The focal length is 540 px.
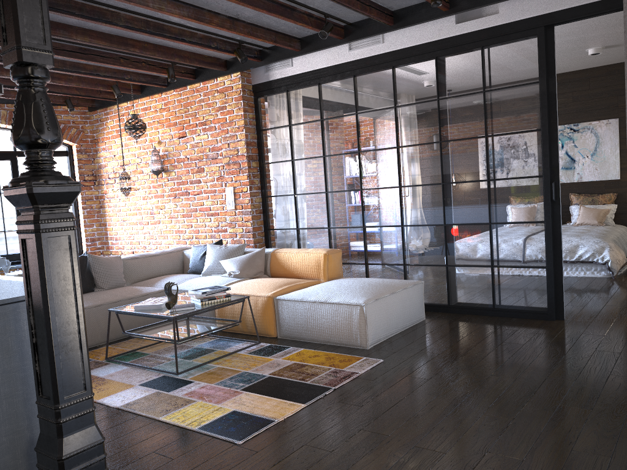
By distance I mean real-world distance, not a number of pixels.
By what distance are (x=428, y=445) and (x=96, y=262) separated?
3872mm

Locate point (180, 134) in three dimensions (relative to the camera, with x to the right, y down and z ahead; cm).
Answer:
(-162, -127, 663)

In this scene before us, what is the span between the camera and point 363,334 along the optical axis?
402 centimetres

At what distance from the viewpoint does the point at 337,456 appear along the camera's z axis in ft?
7.90

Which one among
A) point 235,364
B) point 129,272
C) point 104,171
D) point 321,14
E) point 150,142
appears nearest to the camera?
point 235,364

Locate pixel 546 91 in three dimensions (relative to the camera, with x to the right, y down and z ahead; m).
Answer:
(1.85, -1.17, 4.32)

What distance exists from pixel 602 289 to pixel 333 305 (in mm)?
3160

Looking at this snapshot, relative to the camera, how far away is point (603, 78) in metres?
7.76

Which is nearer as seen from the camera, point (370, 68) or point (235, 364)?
point (235, 364)

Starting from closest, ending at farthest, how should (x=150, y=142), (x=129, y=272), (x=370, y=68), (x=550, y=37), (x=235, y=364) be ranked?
(x=235, y=364)
(x=550, y=37)
(x=370, y=68)
(x=129, y=272)
(x=150, y=142)

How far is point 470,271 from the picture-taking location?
191 inches

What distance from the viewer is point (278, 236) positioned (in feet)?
20.1

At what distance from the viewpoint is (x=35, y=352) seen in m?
1.99

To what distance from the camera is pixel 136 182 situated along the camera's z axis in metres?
7.25

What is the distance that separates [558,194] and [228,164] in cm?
351

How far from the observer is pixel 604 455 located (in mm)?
2252

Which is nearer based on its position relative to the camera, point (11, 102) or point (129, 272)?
point (129, 272)

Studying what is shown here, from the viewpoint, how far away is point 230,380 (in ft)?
11.5

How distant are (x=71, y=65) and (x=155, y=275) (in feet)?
7.73

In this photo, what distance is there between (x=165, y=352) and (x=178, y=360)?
0.30 meters

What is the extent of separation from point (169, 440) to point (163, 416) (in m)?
0.31

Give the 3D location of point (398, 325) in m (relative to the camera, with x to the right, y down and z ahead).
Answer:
(0.68, 0.71, 4.38)

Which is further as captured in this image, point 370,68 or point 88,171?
point 88,171
